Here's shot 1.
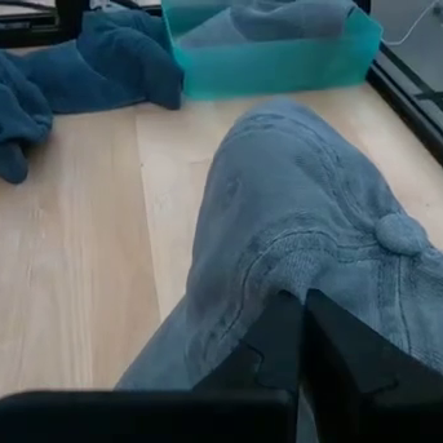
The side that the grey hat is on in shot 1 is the right.
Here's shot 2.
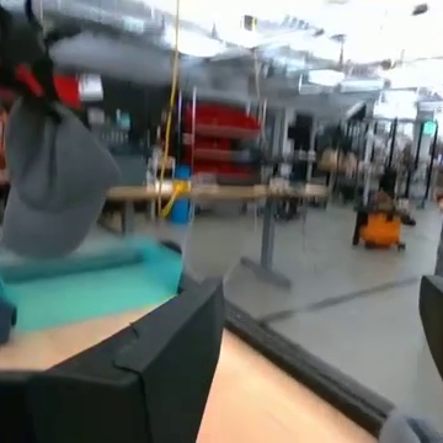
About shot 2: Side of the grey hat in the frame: left.
